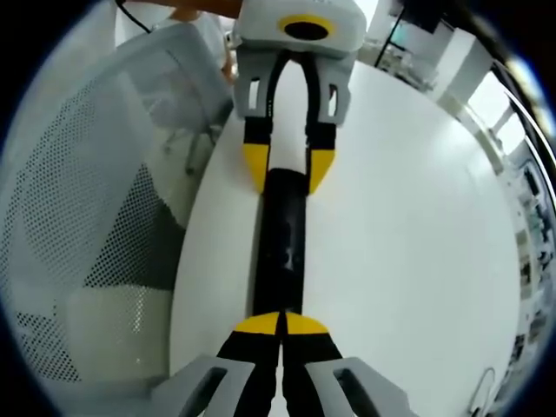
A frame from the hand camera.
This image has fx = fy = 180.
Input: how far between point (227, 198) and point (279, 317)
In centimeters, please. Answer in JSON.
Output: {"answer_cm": 12}
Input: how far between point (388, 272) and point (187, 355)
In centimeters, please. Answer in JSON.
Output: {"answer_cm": 20}
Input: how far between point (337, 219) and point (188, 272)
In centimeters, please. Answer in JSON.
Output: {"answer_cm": 15}
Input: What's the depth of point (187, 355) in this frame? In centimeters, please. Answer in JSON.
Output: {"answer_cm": 11}
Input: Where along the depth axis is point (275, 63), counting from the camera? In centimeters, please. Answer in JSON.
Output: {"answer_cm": 10}
